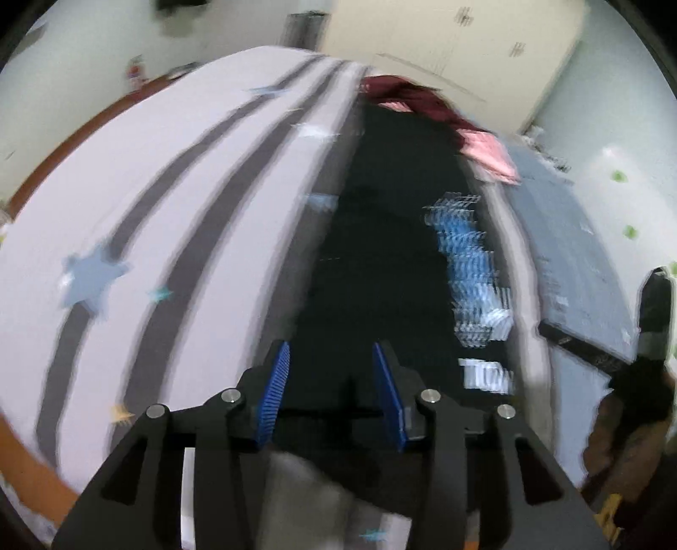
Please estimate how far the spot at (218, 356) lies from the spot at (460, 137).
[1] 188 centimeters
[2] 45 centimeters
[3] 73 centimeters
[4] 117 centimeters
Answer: [3] 73 centimeters
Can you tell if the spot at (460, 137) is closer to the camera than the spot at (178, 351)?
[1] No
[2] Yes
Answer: [1] No
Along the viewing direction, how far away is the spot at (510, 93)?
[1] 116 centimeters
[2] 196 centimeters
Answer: [1] 116 centimeters
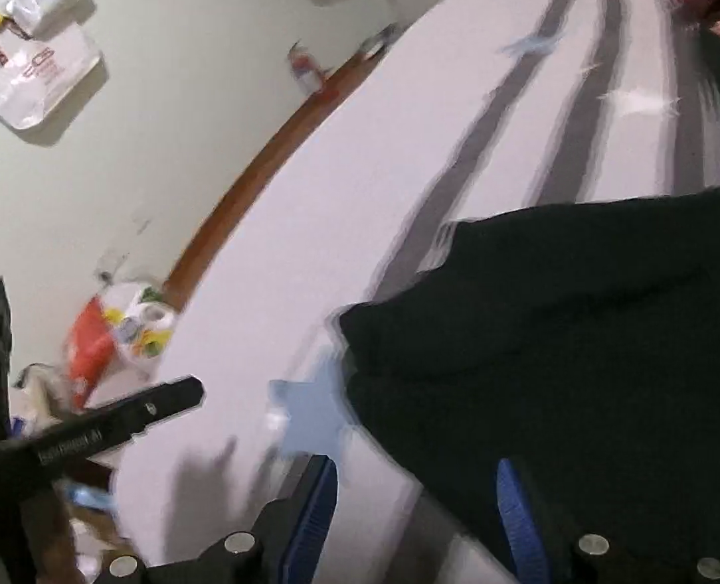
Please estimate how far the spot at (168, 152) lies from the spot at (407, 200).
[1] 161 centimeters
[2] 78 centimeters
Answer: [1] 161 centimeters
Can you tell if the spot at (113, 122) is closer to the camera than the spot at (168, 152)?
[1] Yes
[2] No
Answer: [1] Yes
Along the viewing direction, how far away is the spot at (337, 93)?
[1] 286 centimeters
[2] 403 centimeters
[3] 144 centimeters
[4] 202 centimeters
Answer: [4] 202 centimeters
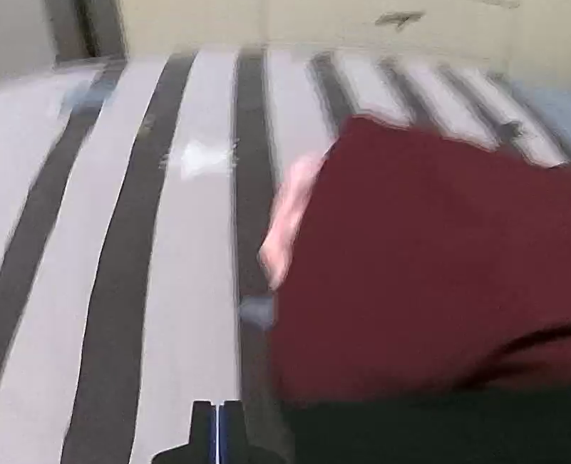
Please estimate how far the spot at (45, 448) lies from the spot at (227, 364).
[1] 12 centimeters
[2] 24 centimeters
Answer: [1] 12 centimeters
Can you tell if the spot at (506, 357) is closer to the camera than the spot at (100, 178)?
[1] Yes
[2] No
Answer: [1] Yes
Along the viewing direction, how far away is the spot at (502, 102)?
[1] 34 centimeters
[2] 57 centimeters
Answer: [2] 57 centimeters
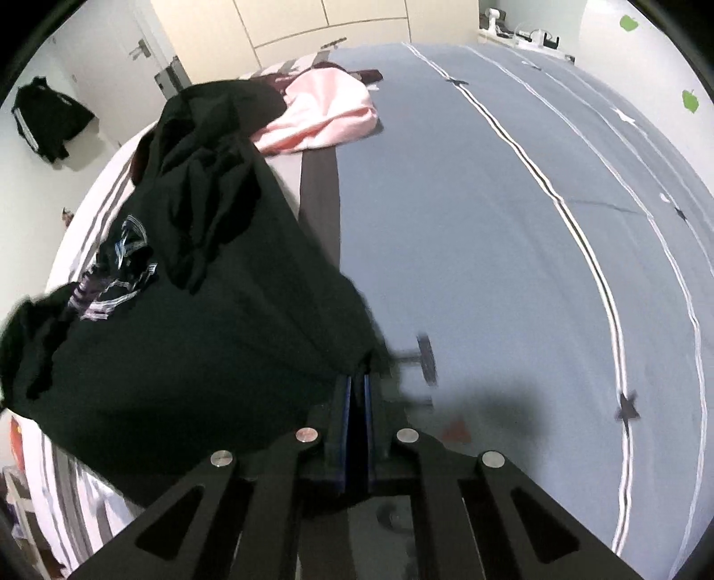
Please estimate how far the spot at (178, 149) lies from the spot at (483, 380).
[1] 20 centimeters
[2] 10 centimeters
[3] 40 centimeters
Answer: [3] 40 centimeters
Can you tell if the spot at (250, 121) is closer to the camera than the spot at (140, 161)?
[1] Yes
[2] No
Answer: [1] Yes
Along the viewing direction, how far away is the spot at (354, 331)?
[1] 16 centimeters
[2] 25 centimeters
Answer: [1] 16 centimeters
